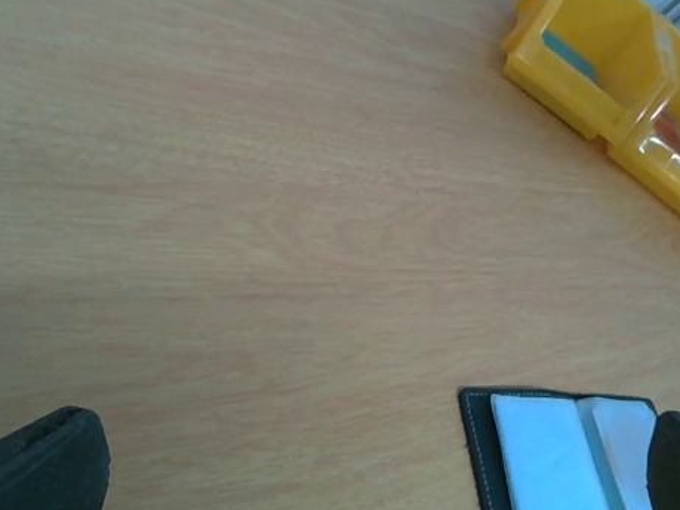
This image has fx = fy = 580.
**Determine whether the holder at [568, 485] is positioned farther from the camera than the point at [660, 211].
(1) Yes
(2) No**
2

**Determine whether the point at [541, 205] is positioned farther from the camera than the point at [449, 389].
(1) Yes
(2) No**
1

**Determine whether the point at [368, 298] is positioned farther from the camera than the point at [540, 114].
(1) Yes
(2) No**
2

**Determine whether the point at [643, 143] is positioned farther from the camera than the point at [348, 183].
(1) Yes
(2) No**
1

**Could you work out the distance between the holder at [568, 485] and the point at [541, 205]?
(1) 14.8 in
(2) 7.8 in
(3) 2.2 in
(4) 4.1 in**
2

